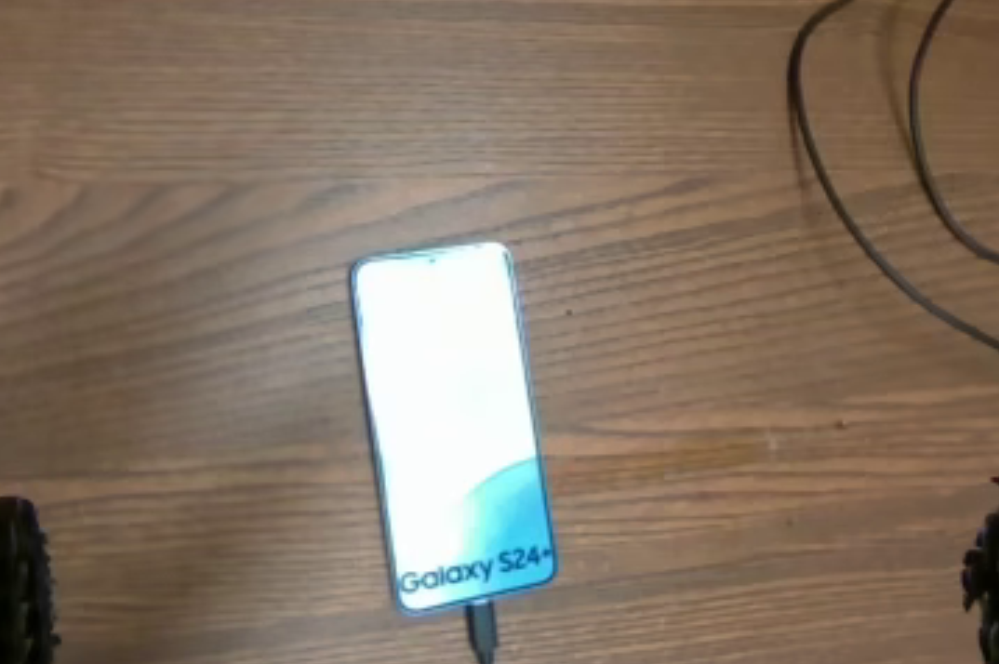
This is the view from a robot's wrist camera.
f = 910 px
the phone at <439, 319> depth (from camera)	41.7 cm.
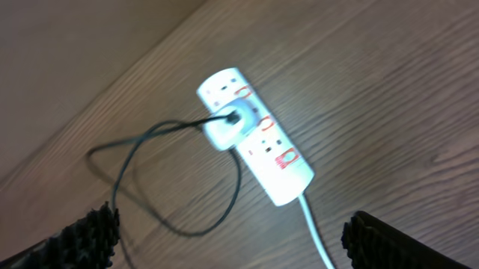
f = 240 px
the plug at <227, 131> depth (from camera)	31.6 cm.
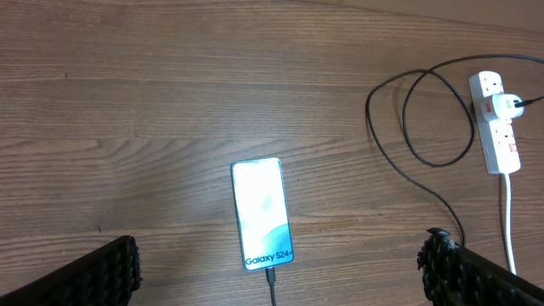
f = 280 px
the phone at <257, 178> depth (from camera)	41.7 cm.
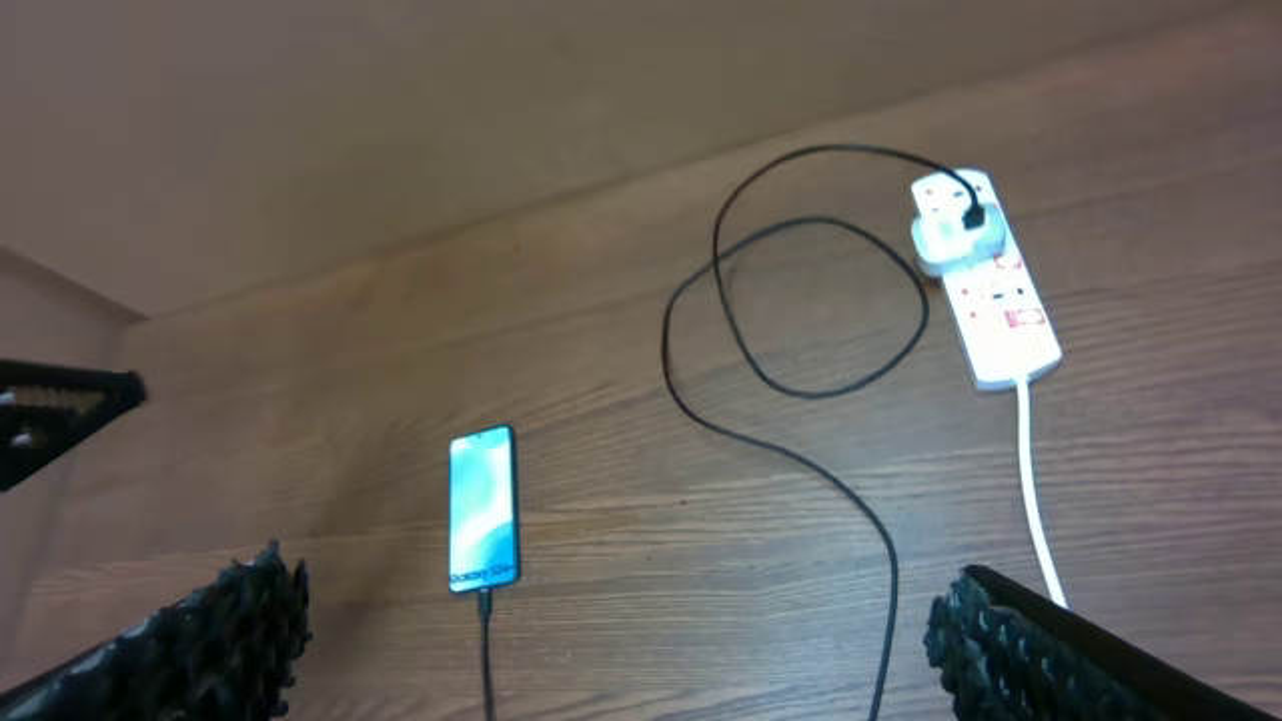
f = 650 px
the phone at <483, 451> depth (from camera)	67.3 cm.
